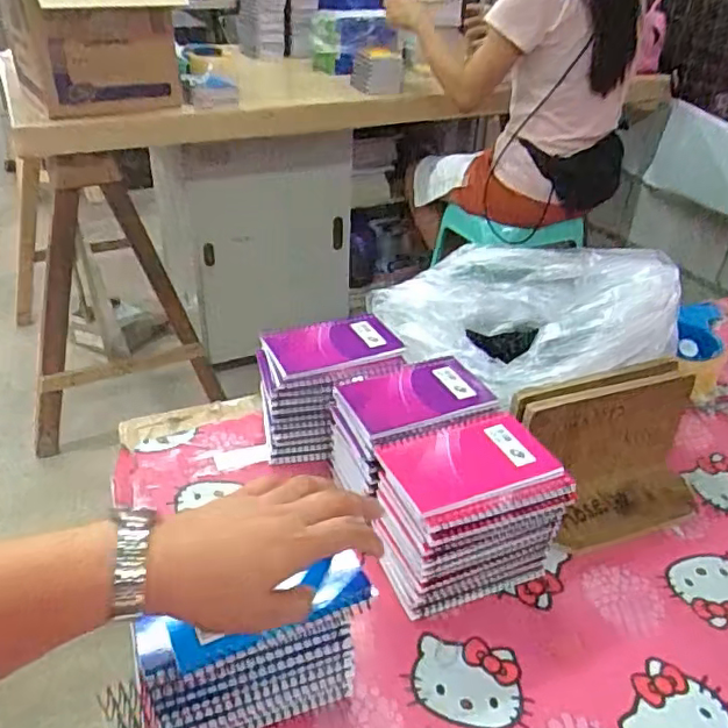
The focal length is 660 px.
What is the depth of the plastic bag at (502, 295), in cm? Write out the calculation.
Endpoints: (367, 305), (677, 313)
Real size ≈ 30.7 cm
Size in pixels = √((677 - 367)² + (313 - 305)²) = 310 px
Depth = focal length × real size / size in pixels = 660 × 30.7 / 310 = 65.4 cm
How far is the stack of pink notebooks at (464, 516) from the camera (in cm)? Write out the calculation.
Endpoints: (380, 540), (571, 476)
Real size ≈ 17.2 cm
Size in pixels = √((571 - 380)² + (540 - 476)²) = 201 px
Depth = focal length × real size / size in pixels = 660 × 17.2 / 201 = 56.5 cm
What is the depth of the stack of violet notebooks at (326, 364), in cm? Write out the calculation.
Endpoints: (326, 322), (326, 460)
Real size ≈ 14.7 cm
Size in pixels = 460 - 322 = 138 px
Depth = focal length × real size / size in pixels = 660 × 14.7 / 138 = 70.3 cm
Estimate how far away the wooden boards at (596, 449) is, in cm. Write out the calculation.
Endpoints: (516, 417), (694, 375)
Real size ≈ 17.3 cm
Size in pixels = √((694 - 516)² + (417 - 375)²) = 183 px
Depth = focal length × real size / size in pixels = 660 × 17.3 / 183 = 62.4 cm
